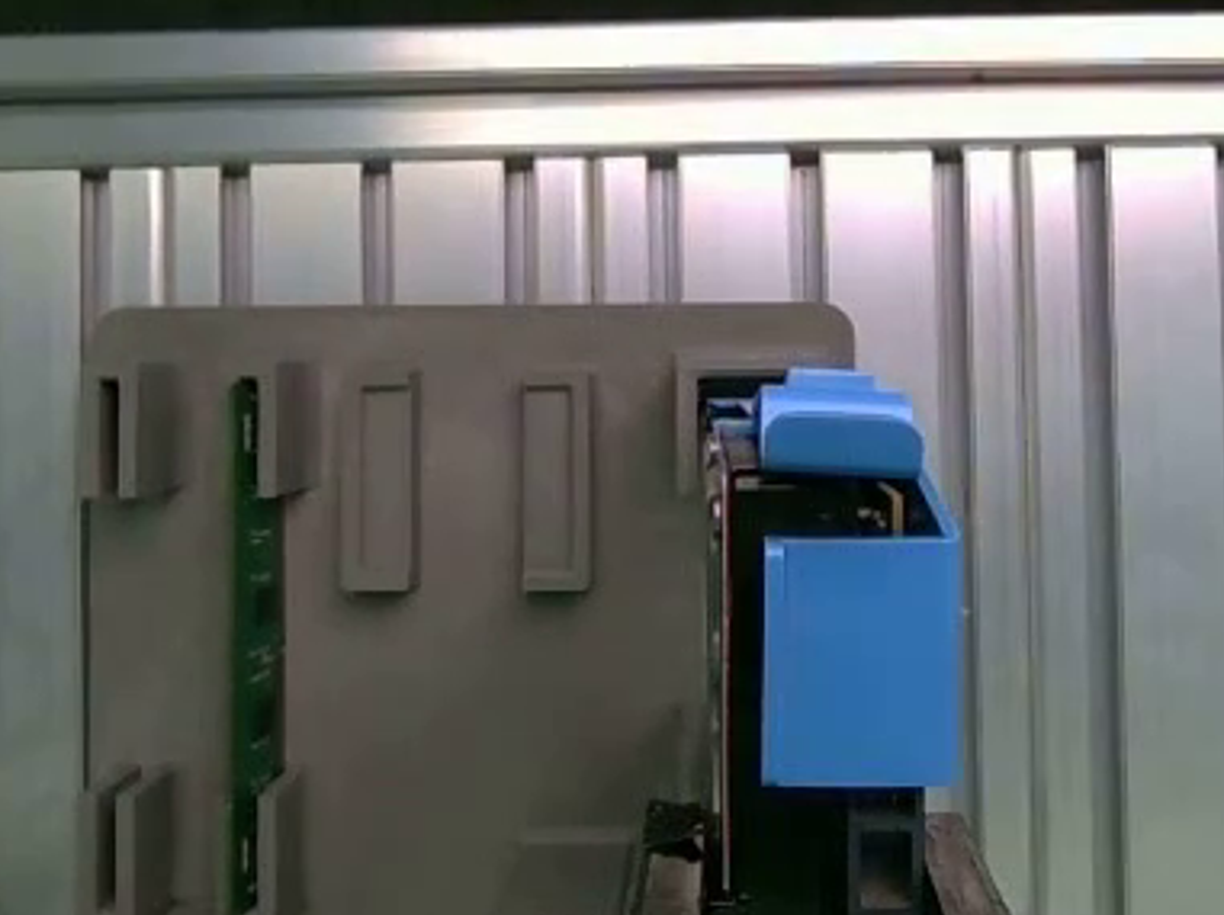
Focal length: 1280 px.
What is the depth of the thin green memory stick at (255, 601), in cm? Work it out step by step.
Real size ≈ 13.3 cm
Opposite edges: (255, 383), (255, 906)
Size in pixels = 906 − 383 = 523 px
Depth = focal length × real size / size in pixels = 1280 × 13.3 / 523 = 32.6 cm
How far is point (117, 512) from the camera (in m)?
0.341
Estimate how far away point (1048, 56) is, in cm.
35.3
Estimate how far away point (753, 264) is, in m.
0.353
